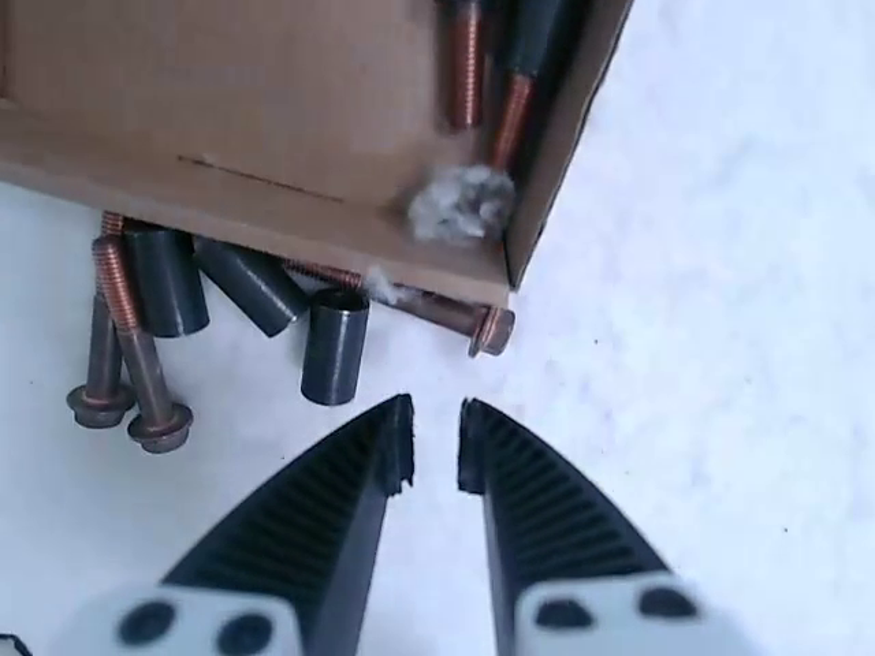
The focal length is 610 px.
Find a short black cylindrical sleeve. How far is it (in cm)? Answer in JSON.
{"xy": [335, 349], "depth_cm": 18.1}
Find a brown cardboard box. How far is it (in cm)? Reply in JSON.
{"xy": [275, 192], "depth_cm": 17.1}
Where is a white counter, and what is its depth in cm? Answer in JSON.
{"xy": [711, 274], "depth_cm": 18.9}
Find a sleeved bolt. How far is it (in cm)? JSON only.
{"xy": [536, 41], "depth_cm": 14.9}
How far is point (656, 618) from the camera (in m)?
0.07
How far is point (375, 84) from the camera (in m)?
0.17
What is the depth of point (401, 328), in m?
0.20
